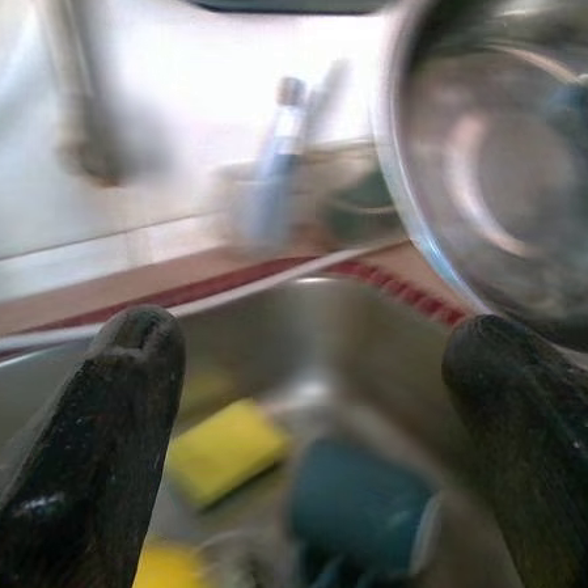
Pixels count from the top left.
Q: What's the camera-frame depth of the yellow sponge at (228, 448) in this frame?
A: 46.1 cm
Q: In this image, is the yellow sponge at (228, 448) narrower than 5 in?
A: yes
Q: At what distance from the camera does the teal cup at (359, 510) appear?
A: 35.5 cm
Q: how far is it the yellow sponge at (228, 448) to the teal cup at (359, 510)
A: 14.5 cm
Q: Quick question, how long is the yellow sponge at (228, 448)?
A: 10.0 cm
